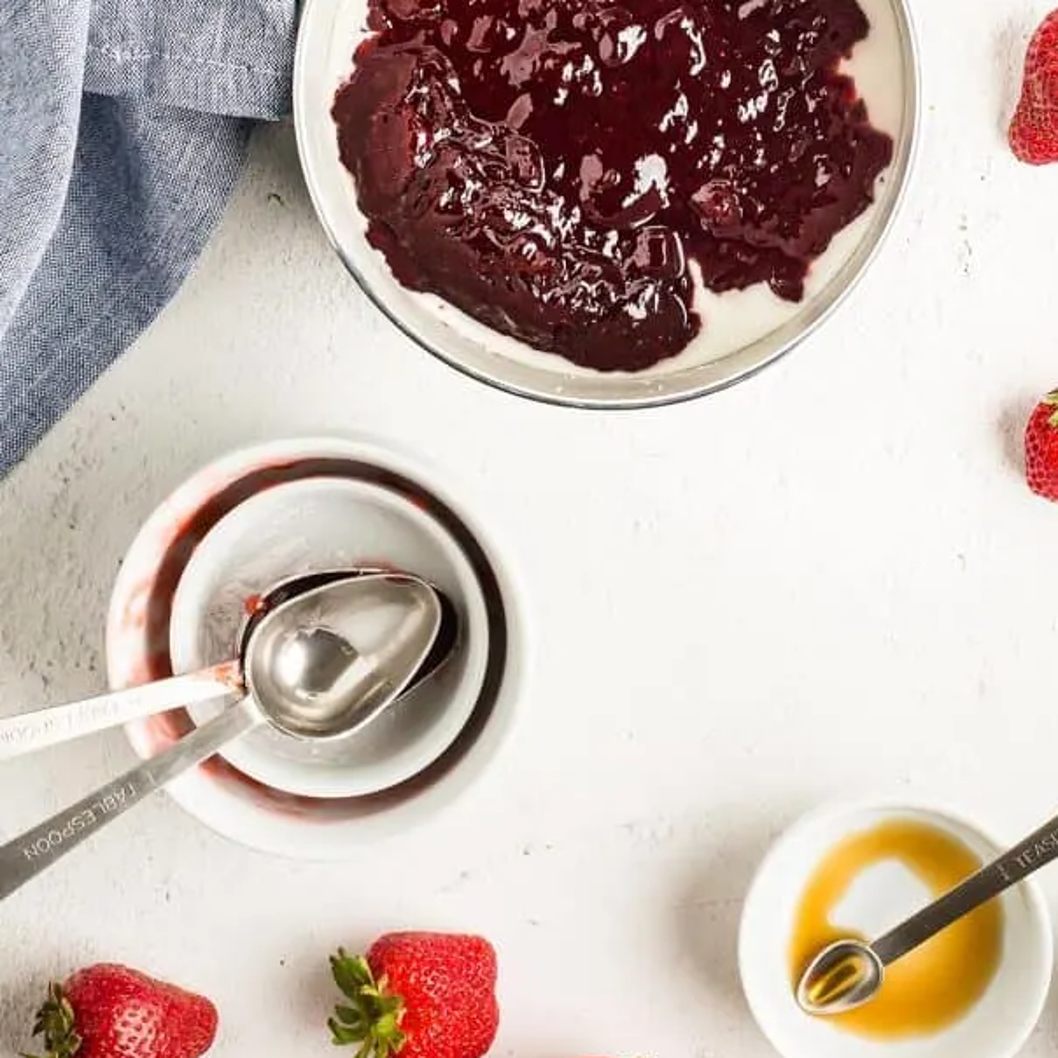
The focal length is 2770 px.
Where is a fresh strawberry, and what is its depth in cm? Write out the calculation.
Pixel: (118, 1037)
Edge pixels: (25, 1057), (218, 1016)
Apparent size = sqrt((218 - 25)**2 + (1057 - 1016)**2) = 197 px
Real size ~ 5.2 cm
Depth = focal length * real size / apparent size = 2770 * 5.2 / 197 = 73.1 cm
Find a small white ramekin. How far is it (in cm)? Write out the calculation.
Pixel: (244, 790)
Edge pixels: (204, 468), (409, 829)
Apparent size = sqrt((409 - 204)**2 + (829 - 468)**2) = 415 px
Real size ~ 10.7 cm
Depth = focal length * real size / apparent size = 2770 * 10.7 / 415 = 71.4 cm
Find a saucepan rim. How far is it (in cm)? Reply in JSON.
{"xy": [729, 361], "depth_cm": 71.0}
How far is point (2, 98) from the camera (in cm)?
69.8
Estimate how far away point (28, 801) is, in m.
0.761
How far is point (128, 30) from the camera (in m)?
0.705
